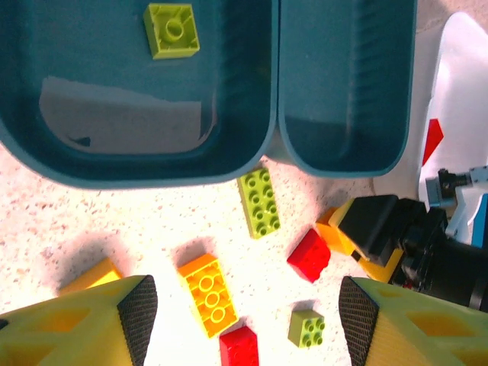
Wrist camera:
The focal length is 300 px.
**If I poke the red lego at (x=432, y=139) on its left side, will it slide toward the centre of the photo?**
no

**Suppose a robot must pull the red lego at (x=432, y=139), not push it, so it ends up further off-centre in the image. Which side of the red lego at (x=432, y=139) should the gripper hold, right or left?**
right

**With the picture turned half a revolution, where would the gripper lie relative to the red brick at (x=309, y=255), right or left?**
right

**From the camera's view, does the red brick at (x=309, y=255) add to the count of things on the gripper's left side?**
no

